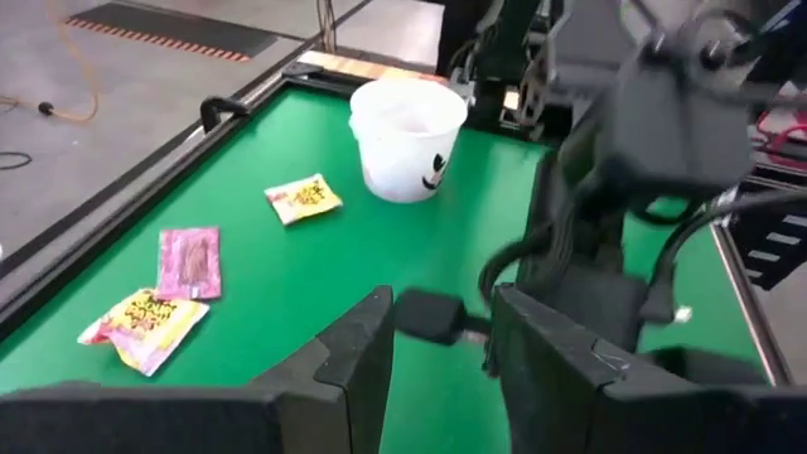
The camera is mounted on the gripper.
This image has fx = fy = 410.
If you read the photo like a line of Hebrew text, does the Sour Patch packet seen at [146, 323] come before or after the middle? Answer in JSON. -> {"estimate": "after"}
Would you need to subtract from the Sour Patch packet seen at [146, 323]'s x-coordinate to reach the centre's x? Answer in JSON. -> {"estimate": "no"}
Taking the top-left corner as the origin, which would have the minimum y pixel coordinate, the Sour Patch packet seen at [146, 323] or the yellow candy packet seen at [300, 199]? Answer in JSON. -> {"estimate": "the yellow candy packet"}
